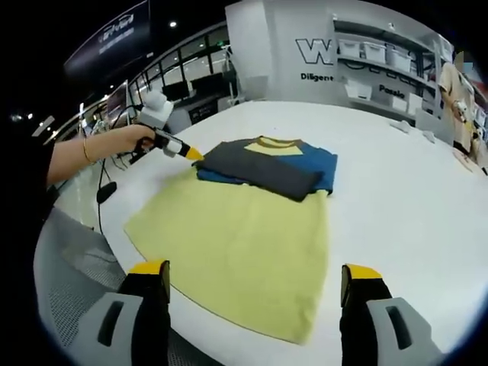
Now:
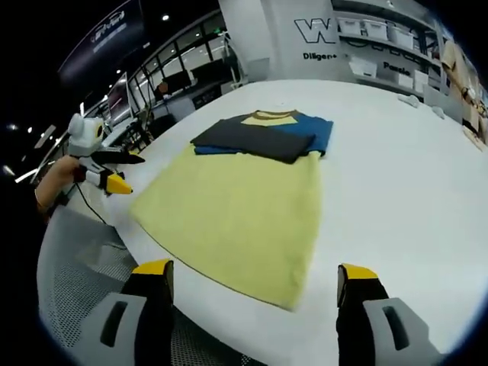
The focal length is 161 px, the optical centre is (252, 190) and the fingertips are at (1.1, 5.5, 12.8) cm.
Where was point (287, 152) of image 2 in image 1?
[296, 189]
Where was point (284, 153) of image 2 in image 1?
[292, 190]
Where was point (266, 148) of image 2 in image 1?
[274, 182]
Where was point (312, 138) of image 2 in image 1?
[319, 175]
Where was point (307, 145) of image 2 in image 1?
[315, 182]
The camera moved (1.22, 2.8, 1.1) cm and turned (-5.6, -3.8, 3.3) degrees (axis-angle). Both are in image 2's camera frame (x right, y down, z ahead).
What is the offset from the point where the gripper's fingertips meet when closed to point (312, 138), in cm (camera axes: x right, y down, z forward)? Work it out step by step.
In image 1: (319, 175)
Lens distortion: too large to triangulate
Depth ≈ 28.5 cm
Right of the camera ≈ 11.5 cm
Down from the camera ≈ -10.1 cm
From the fingertips = (right, down, depth) - fingertips = (11.5, -10.1, 28.5) - (1.1, 5.5, 12.8) = (10.4, -15.6, 15.7) cm
Would closing now pinch that exact spot? no
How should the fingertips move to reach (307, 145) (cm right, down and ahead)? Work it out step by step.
In image 1: (315, 182)
Lens distortion: too large to triangulate
Depth ≈ 27.5 cm
Right of the camera ≈ 10.0 cm
Down from the camera ≈ -8.3 cm
From the fingertips = (right, down, depth) - fingertips = (10.0, -8.3, 27.5) - (1.1, 5.5, 12.8) = (8.9, -13.8, 14.7) cm
Would closing now pinch that exact spot? no
